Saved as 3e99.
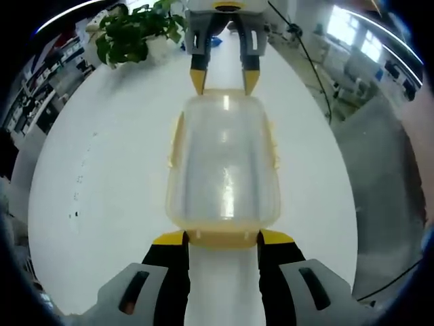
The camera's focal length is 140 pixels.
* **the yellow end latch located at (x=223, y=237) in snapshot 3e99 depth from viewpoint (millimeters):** 109
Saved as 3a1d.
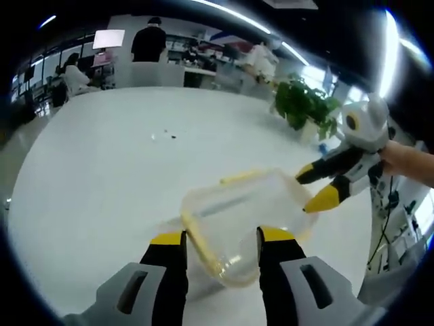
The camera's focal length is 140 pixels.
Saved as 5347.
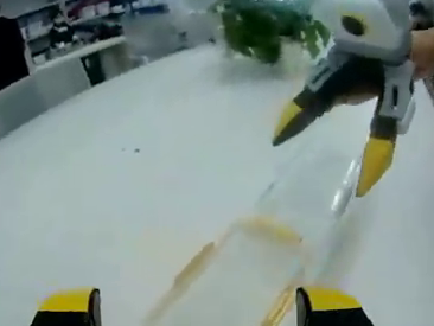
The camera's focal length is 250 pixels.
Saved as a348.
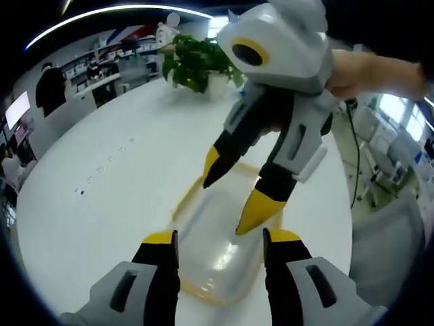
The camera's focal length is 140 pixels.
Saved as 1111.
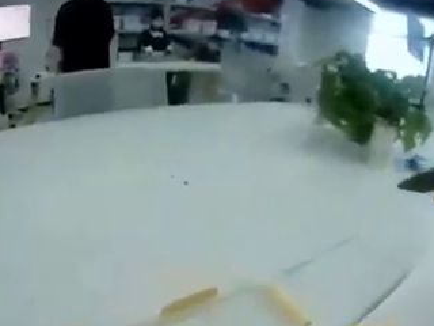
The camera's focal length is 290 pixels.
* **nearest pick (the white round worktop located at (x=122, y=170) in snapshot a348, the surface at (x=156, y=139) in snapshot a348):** white round worktop located at (x=122, y=170) in snapshot a348
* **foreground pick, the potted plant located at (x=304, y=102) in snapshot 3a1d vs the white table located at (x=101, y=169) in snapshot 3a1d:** white table
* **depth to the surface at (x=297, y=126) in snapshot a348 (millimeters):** 85
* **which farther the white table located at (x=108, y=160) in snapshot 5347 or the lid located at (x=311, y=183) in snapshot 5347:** white table
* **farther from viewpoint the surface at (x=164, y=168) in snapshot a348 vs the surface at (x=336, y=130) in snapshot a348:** surface at (x=336, y=130) in snapshot a348
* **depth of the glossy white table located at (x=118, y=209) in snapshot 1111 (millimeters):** 426
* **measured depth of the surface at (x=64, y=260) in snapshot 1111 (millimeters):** 310
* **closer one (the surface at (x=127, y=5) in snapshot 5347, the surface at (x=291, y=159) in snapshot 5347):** surface at (x=291, y=159) in snapshot 5347
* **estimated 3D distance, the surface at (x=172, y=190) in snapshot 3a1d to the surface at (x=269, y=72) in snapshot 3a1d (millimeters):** 1552
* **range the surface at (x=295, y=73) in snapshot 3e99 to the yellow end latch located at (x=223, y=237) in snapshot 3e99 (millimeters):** 542
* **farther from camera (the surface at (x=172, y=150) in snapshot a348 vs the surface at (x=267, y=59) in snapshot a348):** surface at (x=172, y=150) in snapshot a348
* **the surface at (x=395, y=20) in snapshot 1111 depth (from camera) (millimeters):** 4149
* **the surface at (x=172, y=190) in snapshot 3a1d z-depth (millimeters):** 217
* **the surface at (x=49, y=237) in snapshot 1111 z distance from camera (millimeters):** 346
